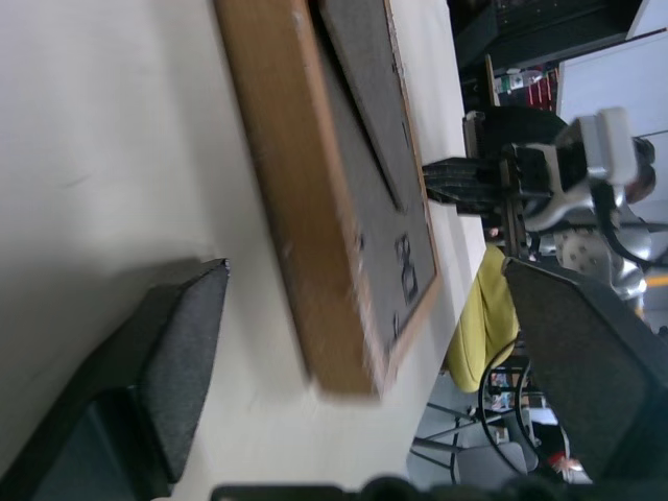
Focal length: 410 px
Q1. Let me know the depth of the surface at column 615, row 334. Reply in plain English.
A1. That's 66 mm.

Q2. i need the depth for the surface at column 549, row 158
Reply in plain English.
A2. It's about 269 mm away.

Q3. Could you estimate how far the surface at column 4, row 316 is from the camera? Reply in plain English.
A3. I'd estimate 65 mm.

